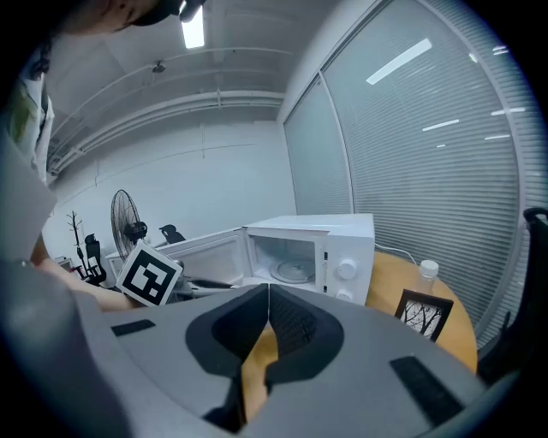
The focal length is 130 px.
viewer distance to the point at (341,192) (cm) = 109.9
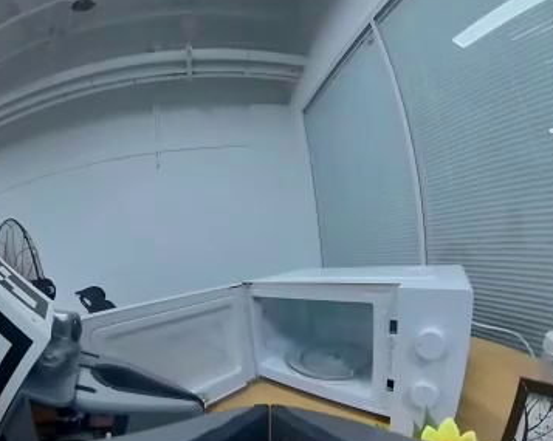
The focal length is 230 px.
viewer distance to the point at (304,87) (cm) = 217.1
